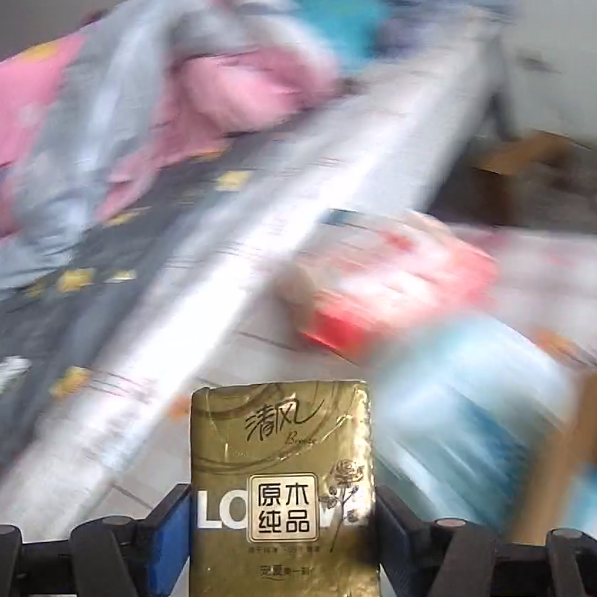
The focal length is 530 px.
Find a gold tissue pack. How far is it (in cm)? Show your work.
Pixel: (282, 500)
Edges: (196, 514), (373, 506)
Size in the image = sqrt((373 - 196)^2 + (514 - 506)^2) = 177 px
Real size ≈ 3.9 cm
Distance from the camera = focal length * real size / size in the image = 530 * 3.9 / 177 = 11.7 cm
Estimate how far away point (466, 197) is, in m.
1.350
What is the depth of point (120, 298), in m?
0.700
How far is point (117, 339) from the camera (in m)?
0.613
